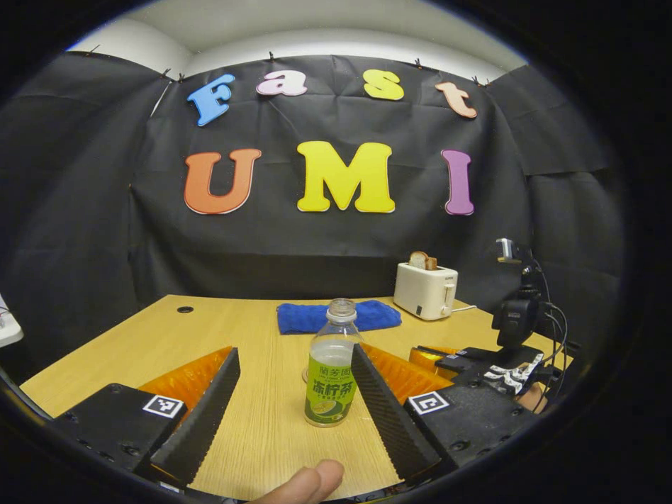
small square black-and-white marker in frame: Y
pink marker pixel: no pink marker in view
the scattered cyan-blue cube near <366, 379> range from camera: not visible
